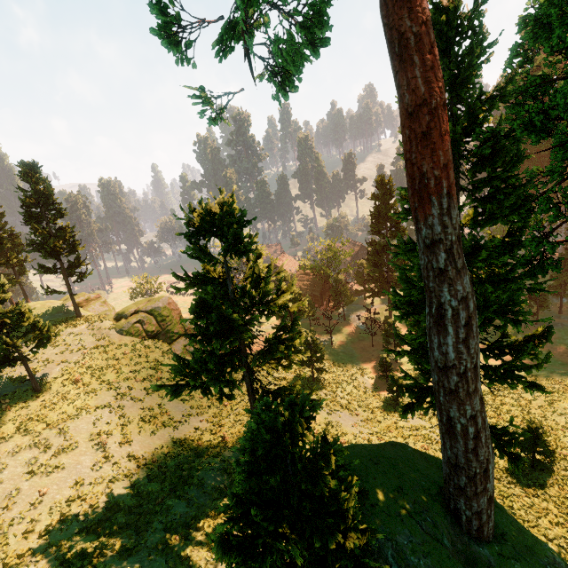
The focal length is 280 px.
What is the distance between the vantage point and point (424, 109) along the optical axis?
24.1 feet

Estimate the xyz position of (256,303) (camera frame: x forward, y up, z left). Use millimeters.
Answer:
(14258, -958, 1359)

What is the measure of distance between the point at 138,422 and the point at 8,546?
880 centimetres

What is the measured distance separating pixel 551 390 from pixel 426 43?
3119cm

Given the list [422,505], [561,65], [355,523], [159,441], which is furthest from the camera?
[561,65]

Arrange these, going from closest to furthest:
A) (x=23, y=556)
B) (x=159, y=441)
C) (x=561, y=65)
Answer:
(x=23, y=556) → (x=159, y=441) → (x=561, y=65)

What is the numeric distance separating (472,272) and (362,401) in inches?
782

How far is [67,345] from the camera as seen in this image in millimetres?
25766

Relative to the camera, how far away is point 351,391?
30.6 metres

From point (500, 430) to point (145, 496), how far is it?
740 inches

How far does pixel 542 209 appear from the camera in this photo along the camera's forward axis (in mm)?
11773

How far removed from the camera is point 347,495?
6.24 meters

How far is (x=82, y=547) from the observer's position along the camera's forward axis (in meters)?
12.4

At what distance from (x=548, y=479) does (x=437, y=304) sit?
18.4 metres

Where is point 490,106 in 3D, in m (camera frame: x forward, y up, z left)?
(11.90, 7.42, -8.64)

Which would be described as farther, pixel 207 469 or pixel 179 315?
pixel 179 315

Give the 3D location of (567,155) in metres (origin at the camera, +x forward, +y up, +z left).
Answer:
(11.94, 5.39, -11.92)

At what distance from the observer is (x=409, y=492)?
9.90m

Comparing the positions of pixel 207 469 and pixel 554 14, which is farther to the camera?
pixel 207 469

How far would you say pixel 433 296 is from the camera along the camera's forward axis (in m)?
8.16

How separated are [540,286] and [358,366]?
27165mm

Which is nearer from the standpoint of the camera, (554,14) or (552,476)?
(554,14)

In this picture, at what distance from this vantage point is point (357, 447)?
1155 centimetres
